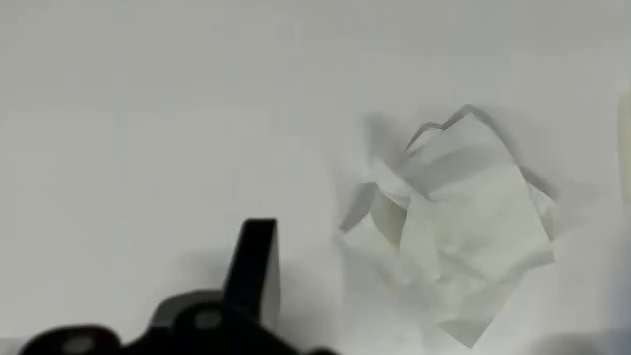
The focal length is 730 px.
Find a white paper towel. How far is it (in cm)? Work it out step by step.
Pixel: (449, 234)
Endpoints: (390, 287), (512, 157)
Size in pixels = √((512 - 390)² + (287 - 157)²) = 178 px
True size ≈ 12.5 cm
Depth = focal length × true size / size in pixels = 730 × 12.5 / 178 = 51.3 cm
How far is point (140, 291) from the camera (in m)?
0.527
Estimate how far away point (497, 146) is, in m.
0.494
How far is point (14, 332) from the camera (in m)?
0.536
